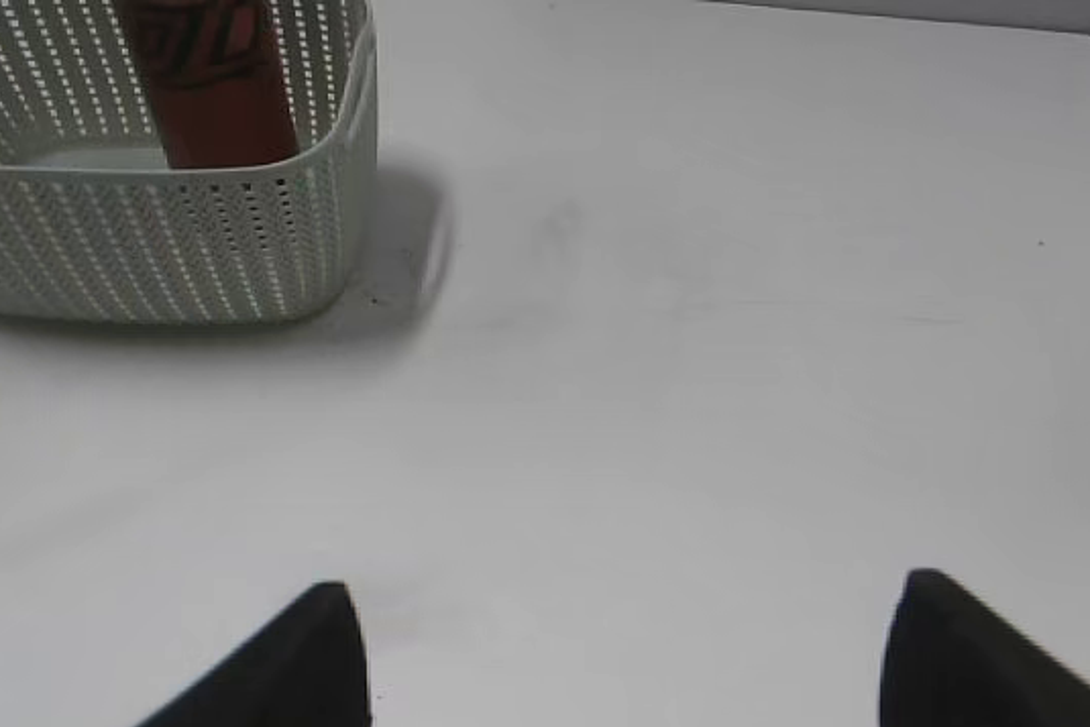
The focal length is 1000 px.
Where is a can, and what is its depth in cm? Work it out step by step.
Position in the image: (216, 84)
Opposite edges: (145, 90), (281, 66)
Apparent size = sqrt((281 - 145)^2 + (90 - 66)^2) = 138 px
Actual size: about 5.1 cm
Depth = focal length * actual size / apparent size = 1000 * 5.1 / 138 = 37.0 cm
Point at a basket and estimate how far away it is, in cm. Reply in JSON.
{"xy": [212, 227], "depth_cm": 37.0}
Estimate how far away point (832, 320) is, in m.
0.442
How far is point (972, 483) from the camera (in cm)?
38.6
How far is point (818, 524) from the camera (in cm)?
37.2
